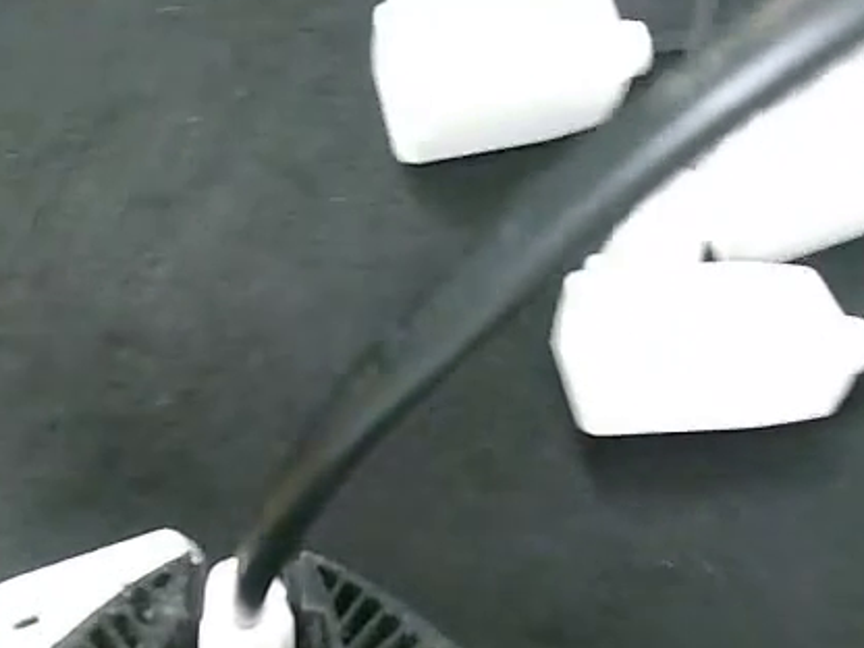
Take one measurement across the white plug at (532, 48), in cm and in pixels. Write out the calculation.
True size ≈ 5.8 cm
Opposite edges: (374, 77), (646, 28)
Size in pixels = √((646 − 374)² + (77 − 28)²) = 276 px
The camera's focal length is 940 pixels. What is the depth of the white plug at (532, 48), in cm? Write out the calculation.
Distance from the camera = focal length × true size ÷ size in pixels = 940 × 5.8 ÷ 276 = 19.8 cm
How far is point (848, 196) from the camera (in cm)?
18.2
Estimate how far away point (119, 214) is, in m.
0.210
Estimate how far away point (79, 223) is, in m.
0.210
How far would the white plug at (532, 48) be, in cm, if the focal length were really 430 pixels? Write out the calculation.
Distance from the camera = focal length × true size ÷ size in pixels = 430 × 5.8 ÷ 276 = 9.0 cm
